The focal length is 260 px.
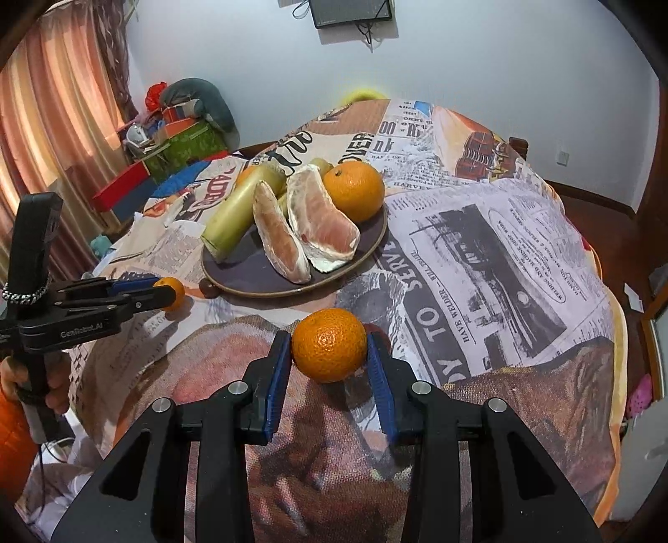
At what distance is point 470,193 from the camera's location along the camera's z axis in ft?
0.881

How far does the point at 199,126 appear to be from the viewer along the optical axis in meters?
1.317

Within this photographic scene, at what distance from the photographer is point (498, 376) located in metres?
0.135

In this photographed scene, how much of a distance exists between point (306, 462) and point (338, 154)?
451mm

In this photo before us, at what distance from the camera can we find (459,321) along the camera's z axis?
0.531 ft

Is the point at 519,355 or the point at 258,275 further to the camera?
the point at 258,275

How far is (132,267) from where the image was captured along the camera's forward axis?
28.0cm

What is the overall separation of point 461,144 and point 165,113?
1.754 metres

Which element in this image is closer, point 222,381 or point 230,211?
point 222,381

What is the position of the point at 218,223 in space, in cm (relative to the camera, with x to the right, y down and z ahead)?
(-10.2, -5.1, 22.6)

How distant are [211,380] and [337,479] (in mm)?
108

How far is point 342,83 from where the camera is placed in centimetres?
113.2

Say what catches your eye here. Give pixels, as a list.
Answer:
- walls (480, 63)
- floor (601, 209)

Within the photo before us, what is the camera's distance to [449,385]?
133mm

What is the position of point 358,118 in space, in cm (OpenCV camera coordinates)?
(7.2, -35.4, 49.7)

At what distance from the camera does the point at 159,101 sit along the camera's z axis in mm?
1221

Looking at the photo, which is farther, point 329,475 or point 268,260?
point 268,260

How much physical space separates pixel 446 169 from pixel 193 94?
1.654m
